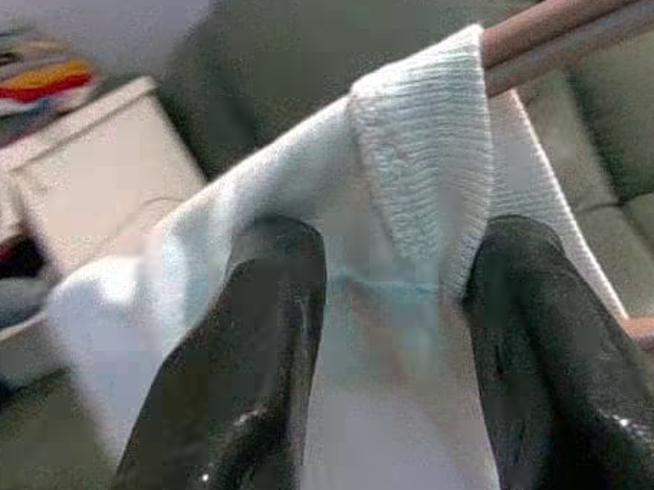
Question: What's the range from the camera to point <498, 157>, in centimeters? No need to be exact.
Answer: About 9 cm.

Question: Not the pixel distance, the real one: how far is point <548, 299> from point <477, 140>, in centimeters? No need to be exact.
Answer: About 3 cm.

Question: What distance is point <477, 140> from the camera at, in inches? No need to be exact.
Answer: About 3 in.

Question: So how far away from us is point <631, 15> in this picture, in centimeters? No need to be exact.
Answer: About 8 cm.

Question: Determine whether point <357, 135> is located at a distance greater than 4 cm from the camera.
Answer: Yes.

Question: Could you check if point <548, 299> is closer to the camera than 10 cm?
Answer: Yes.

